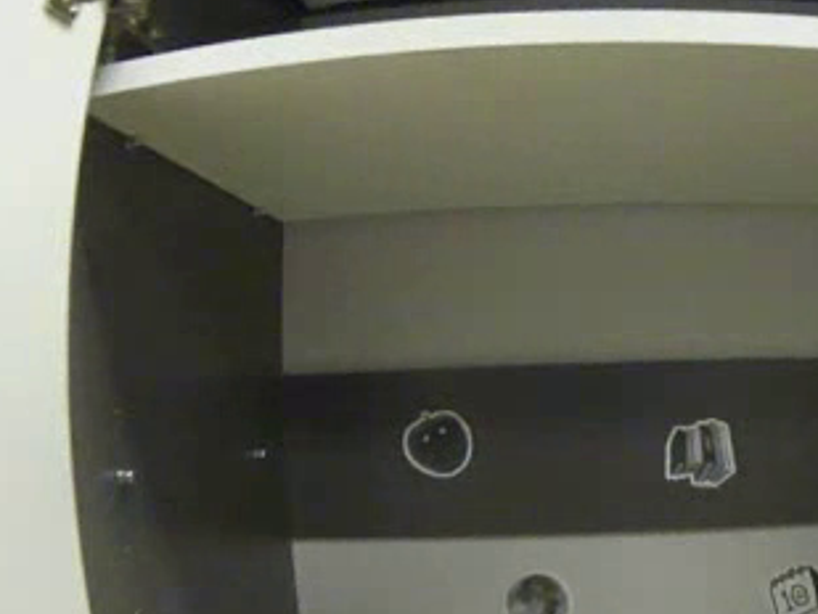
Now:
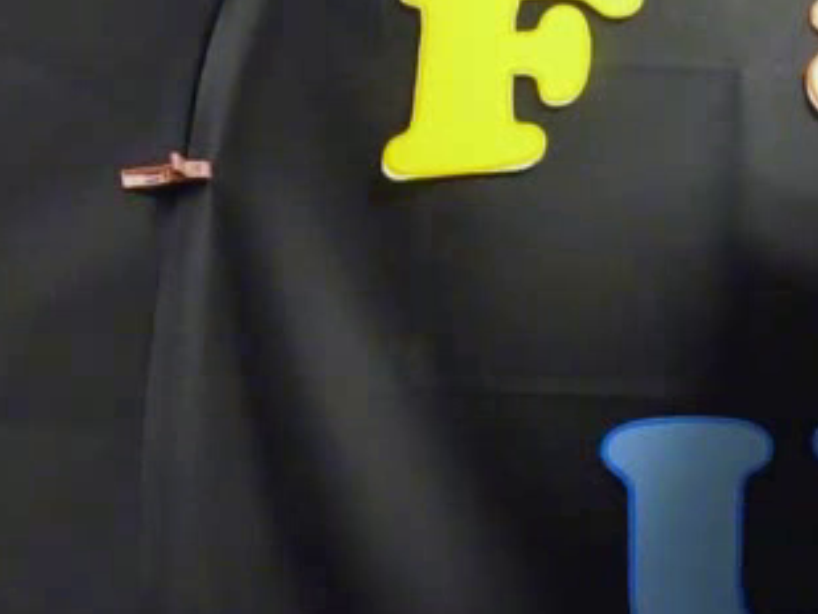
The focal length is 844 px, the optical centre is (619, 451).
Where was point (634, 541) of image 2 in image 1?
hidden
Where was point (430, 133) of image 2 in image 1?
out of view
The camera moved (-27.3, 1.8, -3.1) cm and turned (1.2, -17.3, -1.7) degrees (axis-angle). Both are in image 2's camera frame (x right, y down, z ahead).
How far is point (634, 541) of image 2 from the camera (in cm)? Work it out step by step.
Same point in image 1: hidden, so can't triangulate
Estimated depth: about 84.4 cm
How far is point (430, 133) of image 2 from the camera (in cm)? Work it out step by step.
Same point in image 1: out of view, so can't triangulate
Estimated depth: about 83.9 cm
